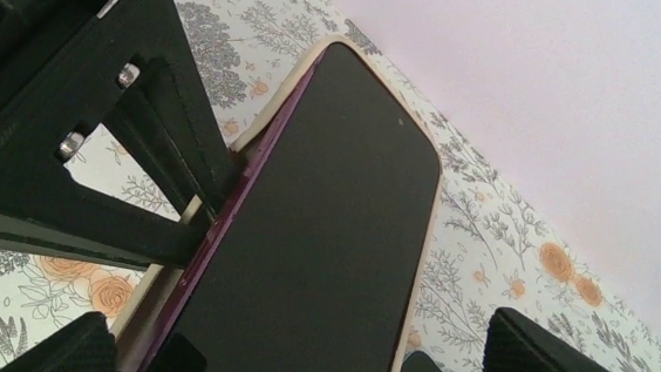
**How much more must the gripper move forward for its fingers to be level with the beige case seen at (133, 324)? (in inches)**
about 0.6 in

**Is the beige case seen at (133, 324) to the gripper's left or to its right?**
left

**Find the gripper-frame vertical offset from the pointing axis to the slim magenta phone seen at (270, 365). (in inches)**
0.9 in down

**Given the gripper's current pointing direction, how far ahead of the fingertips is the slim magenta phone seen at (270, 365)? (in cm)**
about 1.6 cm

